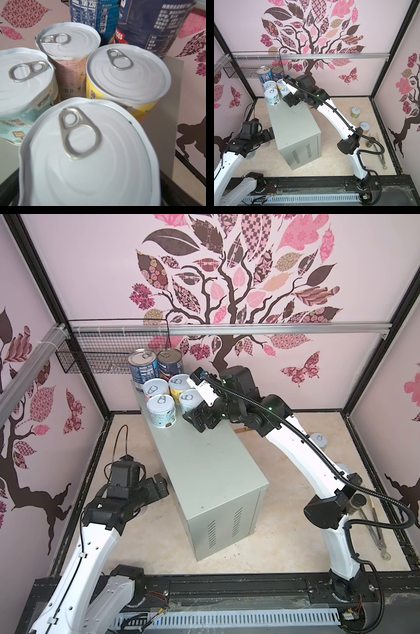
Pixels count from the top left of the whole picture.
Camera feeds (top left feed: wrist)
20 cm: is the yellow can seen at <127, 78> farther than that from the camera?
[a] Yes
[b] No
[b] No
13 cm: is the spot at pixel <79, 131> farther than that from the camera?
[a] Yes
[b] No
[b] No
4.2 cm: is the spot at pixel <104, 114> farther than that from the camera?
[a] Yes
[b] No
[a] Yes
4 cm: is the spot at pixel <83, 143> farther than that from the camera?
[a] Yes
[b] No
[a] Yes
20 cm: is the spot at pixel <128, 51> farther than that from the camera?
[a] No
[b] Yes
[a] No
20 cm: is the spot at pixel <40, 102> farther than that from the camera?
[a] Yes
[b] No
[b] No
